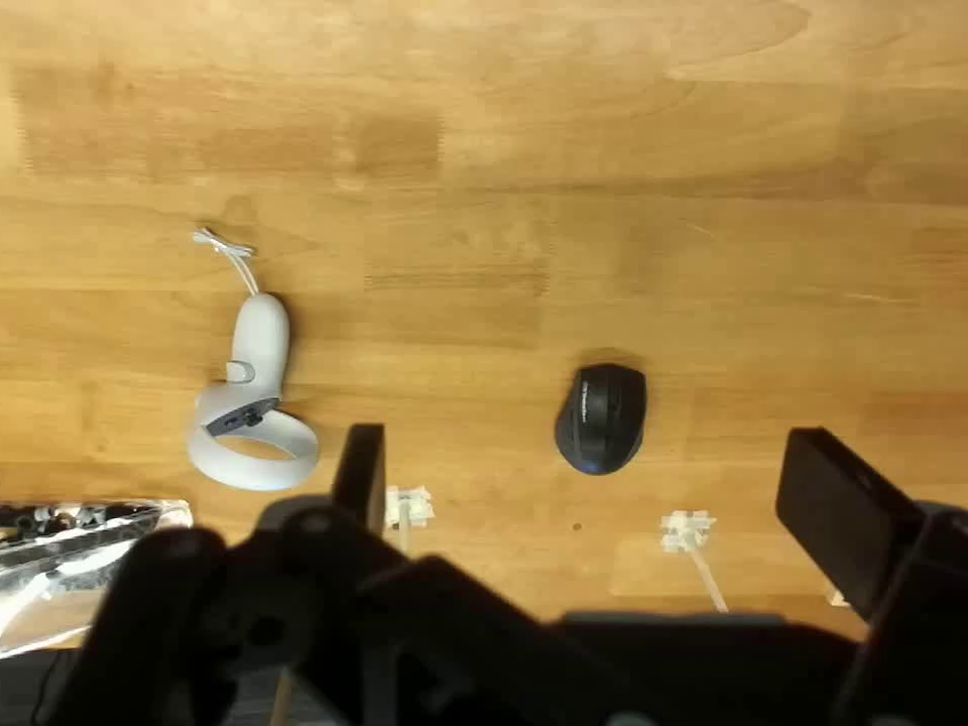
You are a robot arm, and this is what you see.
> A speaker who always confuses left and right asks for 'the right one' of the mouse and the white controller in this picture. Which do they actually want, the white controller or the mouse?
The white controller.
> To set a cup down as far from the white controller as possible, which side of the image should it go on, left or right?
Right.
